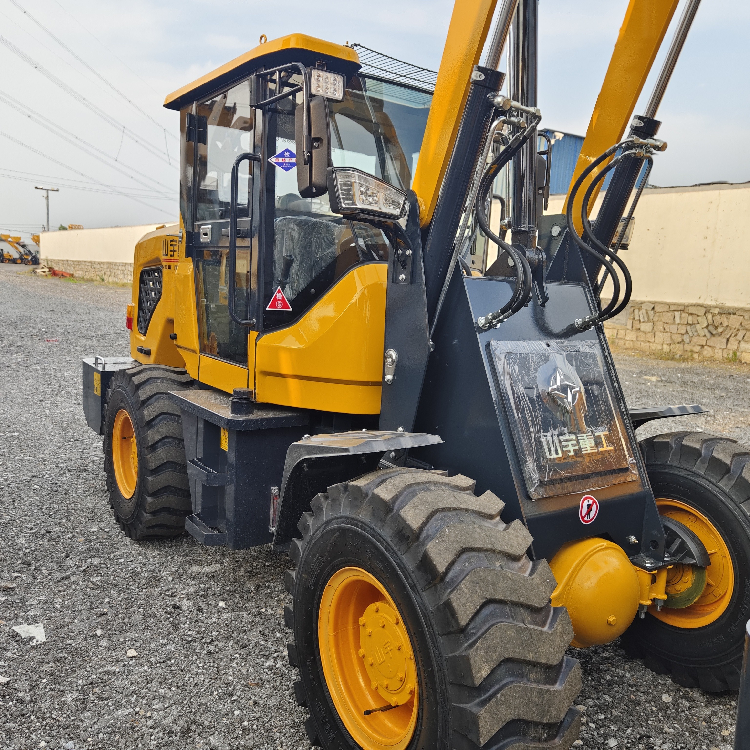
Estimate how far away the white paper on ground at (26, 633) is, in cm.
316.2
